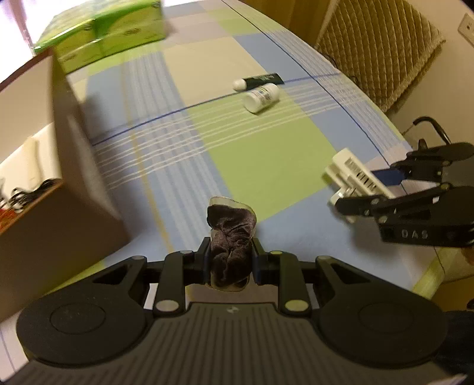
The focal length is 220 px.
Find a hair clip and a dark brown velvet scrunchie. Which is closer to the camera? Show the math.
Hair clip: at (352, 175), depth ≈ 19.4 cm
Dark brown velvet scrunchie: at (231, 237), depth ≈ 13.7 cm
Compare the depths: 13.7 < 19.4
Answer: dark brown velvet scrunchie
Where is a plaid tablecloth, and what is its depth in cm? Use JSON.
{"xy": [267, 166], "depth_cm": 24.3}
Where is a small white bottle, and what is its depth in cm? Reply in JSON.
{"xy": [262, 97], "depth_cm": 25.9}
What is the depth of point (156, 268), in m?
0.092
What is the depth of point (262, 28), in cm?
40.3
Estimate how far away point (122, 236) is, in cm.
17.8
